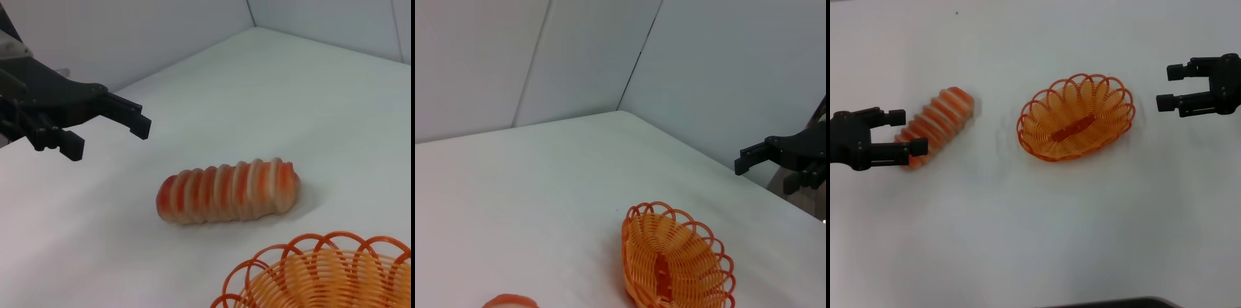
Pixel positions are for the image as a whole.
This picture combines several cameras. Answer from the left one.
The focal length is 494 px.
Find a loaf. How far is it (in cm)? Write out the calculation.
Pixel: (228, 191)
Edges: (156, 204), (300, 182)
Apparent size = √((300 - 156)² + (204 - 182)²) = 146 px
Physical size ≈ 14.3 cm
Distance = focal length × physical size / apparent size = 494 × 14.3 / 146 = 48.4 cm
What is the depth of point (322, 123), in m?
0.587
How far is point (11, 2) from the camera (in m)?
0.772
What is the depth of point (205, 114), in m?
0.710
